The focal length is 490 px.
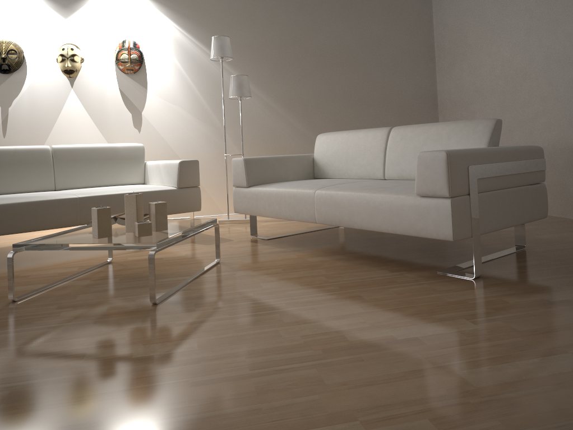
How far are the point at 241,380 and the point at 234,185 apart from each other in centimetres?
219

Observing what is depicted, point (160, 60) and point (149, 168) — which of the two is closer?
point (149, 168)

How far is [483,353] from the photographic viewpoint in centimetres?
149

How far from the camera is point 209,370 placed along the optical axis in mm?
1469

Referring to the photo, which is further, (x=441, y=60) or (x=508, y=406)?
(x=441, y=60)

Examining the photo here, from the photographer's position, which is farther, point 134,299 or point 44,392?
point 134,299

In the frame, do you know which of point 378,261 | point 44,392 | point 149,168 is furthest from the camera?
point 149,168

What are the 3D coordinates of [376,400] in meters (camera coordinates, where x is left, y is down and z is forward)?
(-0.22, 0.44, 1.26)

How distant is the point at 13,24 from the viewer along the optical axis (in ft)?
14.2

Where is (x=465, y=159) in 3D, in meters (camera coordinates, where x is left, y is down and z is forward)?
(-0.79, -0.25, 2.17)

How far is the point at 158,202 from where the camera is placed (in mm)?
2411

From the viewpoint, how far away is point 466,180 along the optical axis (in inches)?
85.9

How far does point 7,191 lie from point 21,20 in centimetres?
189

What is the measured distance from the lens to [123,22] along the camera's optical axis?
452 cm

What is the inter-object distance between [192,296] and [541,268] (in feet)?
5.33

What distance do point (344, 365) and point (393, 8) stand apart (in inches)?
183

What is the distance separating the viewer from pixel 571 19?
346 centimetres

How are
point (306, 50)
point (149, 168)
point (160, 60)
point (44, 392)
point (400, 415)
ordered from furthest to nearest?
point (306, 50), point (160, 60), point (149, 168), point (44, 392), point (400, 415)

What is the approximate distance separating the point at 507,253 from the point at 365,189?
0.85m

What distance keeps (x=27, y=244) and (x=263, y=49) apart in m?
3.33

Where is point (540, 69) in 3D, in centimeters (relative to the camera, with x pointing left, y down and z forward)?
(-205, -117, 382)

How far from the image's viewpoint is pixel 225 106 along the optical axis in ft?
15.9

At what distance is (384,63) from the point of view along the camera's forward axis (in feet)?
17.0
